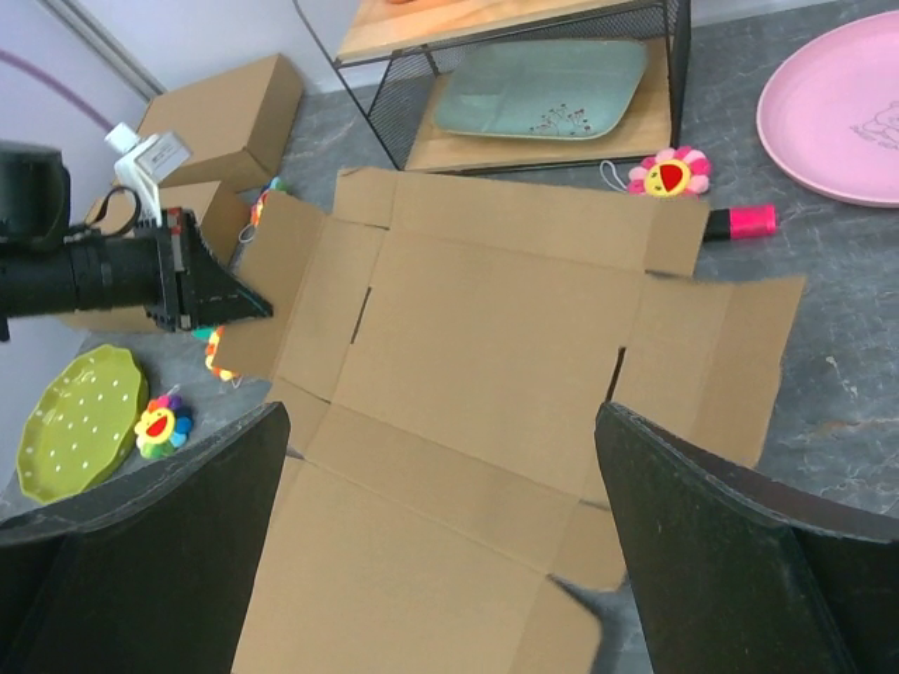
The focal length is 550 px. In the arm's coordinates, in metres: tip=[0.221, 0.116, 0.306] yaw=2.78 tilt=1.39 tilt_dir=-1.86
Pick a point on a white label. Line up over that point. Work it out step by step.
White label: pixel (166, 153)
Spot straight below the gripper: (606, 553)
Gap right in the picture ≈ -0.257 m
Gap up in the picture ≈ 0.277 m
Picture right, in the arm's axes = (cos(yaw), sin(yaw)) = (cos(2.78), sin(2.78)) = (-0.935, 0.354)
Picture up, in the arm's axes = (-sin(yaw), cos(yaw)) = (-0.354, -0.935)
Move = gap right × picture right + gap up × picture up = -0.257 × (-0.935, 0.354) + 0.277 × (-0.354, -0.935) = (0.142, -0.350) m
Goal = tip + move = (0.221, 0.116) + (0.142, -0.350) = (0.363, -0.234) m
Distance to move = √(0.142² + (-0.350)²) = 0.378 m
Lined up before the move (within 0.02 m)? 0.378 ≥ 0.02, so no
